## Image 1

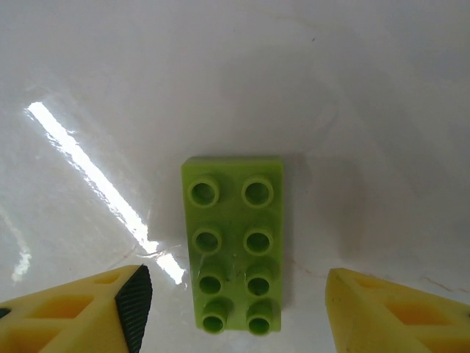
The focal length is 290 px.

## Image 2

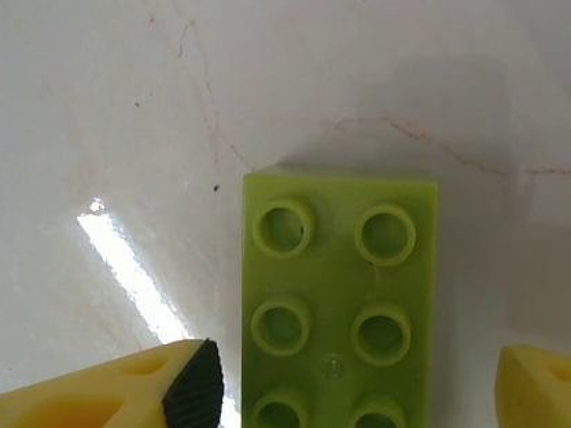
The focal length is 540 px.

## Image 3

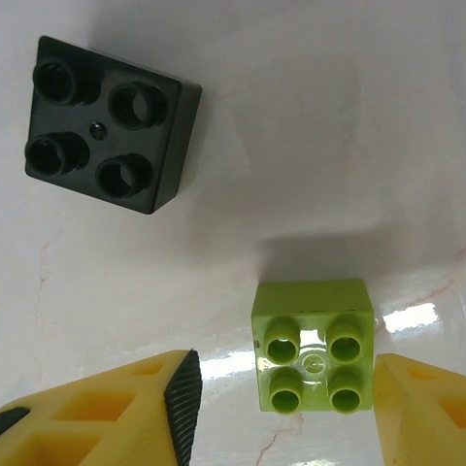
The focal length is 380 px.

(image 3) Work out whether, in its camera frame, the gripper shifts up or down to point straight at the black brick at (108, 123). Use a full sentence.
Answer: To point right at the black brick at (108, 123), the image-frame shift for the gripper is up.
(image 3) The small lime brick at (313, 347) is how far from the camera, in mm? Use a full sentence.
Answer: Looking through the camera, the small lime brick at (313, 347) is about 99 mm away.
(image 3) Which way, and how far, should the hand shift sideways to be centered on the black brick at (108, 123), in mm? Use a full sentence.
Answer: For the fingers to line up with the black brick at (108, 123), the hand should shift 40 mm to the left.
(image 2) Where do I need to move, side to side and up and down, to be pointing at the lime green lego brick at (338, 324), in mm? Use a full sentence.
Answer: To line the gripper up with the lime green lego brick at (338, 324), it should move 4 mm to the left and 8 mm up.
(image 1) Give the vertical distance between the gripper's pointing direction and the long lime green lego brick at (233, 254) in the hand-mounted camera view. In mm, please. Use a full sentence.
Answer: The up/down move of the end effector in its own frame that lines it up with the long lime green lego brick at (233, 254) is 6 mm up.
